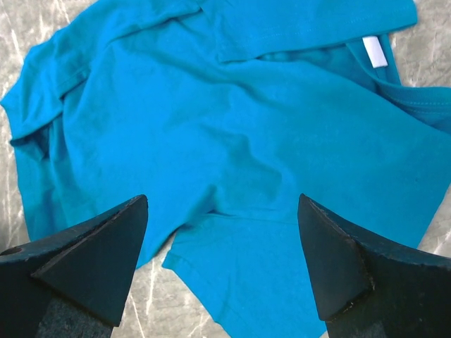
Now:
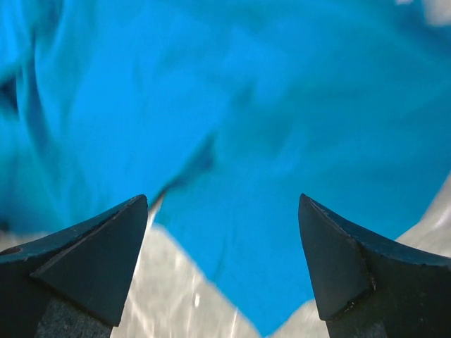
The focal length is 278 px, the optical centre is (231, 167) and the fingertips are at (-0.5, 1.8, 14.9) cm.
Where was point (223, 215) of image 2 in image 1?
[227, 256]
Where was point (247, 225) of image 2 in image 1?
[249, 267]
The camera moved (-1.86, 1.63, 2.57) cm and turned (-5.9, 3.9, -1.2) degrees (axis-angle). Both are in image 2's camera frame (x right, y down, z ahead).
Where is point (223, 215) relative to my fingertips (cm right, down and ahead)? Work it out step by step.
In image 1: (227, 256)
Lens distortion: small
Corrected for the turn = (227, 256) rotated by (5.9, -3.9, 1.2) degrees = (207, 225)
Parallax in x = 207 - 223 = -16 px
Pixels from centre = 207 - 231 = -24 px
Depth = (focal length * move right - pixels from centre * move ahead) / parallax = (278 * (-1.86) - (-24) * 2.57) / (-16) = (-517.08 - (-61.68)) / (-16) = -455.4 / (-16) = 28.5 cm
Right of the camera = (x - centre x) * depth / focal length = (223 - 231) * 28.5 / 278 = -0.8 cm
Down from the camera = (y - centre y) * depth / focal length = (215 - 167) * 28.5 / 278 = 4.9 cm
Offset = (right, down, depth) - fingertips = (-0.8, 4.9, 28.5) - (-0.5, 1.8, 14.9) = (-0.3, 3.1, 13.6) cm
Is that point where the fingertips would close? no
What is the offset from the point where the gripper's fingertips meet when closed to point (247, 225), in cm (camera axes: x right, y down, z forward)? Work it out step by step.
In image 1: (249, 267)
Lens distortion: small
Corrected for the turn = (249, 267) rotated by (5.9, -3.9, 1.2) degrees = (228, 236)
Parallax in x = 228 - 247 = -19 px
Pixels from centre = 228 - 231 = -3 px
Depth = (focal length * move right - pixels from centre * move ahead) / parallax = (278 * (-1.86) - (-3) * 2.57) / (-19) = (-517.08 - (-7.71)) / (-19) = -509.37 / (-19) = 26.8 cm
Right of the camera = (x - centre x) * depth / focal length = (247 - 231) * 26.8 / 278 = 1.5 cm
Down from the camera = (y - centre y) * depth / focal length = (225 - 167) * 26.8 / 278 = 5.6 cm
Offset = (right, down, depth) - fingertips = (1.5, 5.6, 26.8) - (-0.5, 1.8, 14.9) = (2.0, 3.8, 11.9) cm
Is that point where the fingertips would close? no
